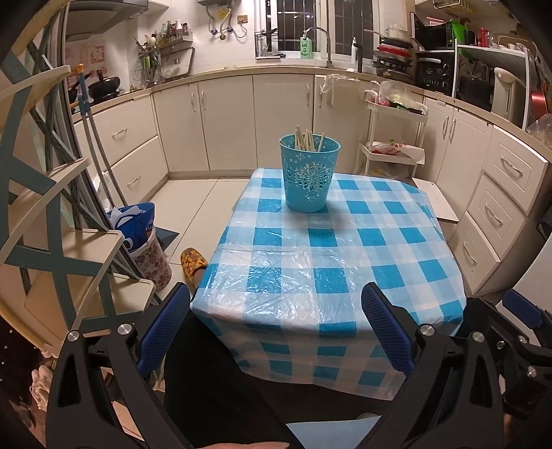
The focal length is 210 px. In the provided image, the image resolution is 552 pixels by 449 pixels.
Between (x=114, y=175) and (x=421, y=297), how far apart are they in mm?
1476

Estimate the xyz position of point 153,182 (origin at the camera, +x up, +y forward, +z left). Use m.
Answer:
(0.322, 1.411, 0.927)

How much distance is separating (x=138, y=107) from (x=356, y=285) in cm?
157.0

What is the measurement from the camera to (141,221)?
662 mm

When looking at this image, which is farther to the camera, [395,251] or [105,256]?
[395,251]

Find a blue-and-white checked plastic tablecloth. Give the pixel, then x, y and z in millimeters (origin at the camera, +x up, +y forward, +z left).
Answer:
[345,249], at (-52, 423, -148)

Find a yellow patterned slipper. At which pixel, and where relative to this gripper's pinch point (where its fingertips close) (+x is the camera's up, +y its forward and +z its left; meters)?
(193, 264), offset (-0.134, 0.701, 0.336)

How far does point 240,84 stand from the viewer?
114.1 cm

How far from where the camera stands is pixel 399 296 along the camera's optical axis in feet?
1.052

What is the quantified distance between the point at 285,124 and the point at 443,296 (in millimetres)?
1295

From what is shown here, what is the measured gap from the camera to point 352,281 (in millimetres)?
359

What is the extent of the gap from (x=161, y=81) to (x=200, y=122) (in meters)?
0.786

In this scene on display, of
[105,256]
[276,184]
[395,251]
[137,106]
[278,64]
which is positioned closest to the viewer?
[105,256]

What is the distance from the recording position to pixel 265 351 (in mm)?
340

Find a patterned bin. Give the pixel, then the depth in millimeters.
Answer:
(145, 242), 696 millimeters

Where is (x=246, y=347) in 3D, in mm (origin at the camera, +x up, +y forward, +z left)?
(-227, 342, 51)

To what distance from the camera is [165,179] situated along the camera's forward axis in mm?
1586

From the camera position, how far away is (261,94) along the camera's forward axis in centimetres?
117.5

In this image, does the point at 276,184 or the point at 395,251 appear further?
the point at 276,184

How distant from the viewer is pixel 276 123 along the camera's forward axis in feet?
4.229
